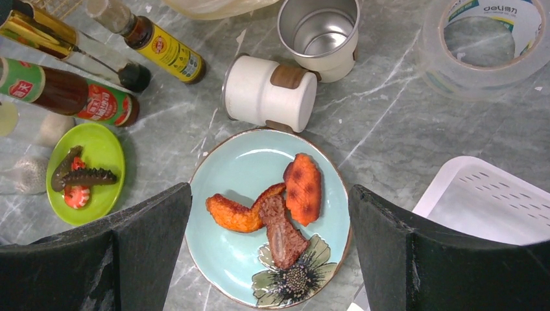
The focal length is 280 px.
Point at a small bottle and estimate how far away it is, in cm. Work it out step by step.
Position in the image: (148, 39)
Edges: (137, 50), (155, 25)
Apparent size = √((155 − 137)² + (50 − 25)²) = 31 px
True size ≈ 3.4 cm
Depth = focal length × true size / apparent size = 280 × 3.4 / 31 = 30.7 cm
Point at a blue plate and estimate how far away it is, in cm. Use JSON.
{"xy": [243, 166], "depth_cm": 34.1}
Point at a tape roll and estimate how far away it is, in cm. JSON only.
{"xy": [463, 81], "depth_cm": 25.6}
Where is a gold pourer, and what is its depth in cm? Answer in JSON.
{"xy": [29, 26], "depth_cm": 27.2}
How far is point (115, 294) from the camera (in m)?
0.08
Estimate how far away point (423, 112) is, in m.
0.30
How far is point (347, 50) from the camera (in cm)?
27.7
